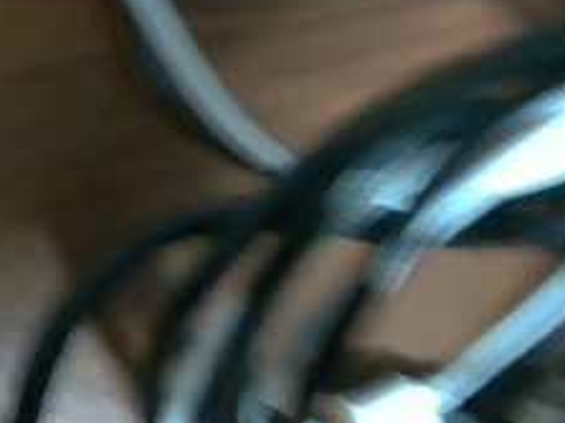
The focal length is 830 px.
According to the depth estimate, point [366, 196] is 13.4 cm from the camera.
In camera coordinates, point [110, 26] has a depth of 12.4 cm.
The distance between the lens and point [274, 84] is 13.8 cm.
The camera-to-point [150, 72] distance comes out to 12.8 cm.
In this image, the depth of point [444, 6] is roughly 15.3 cm.
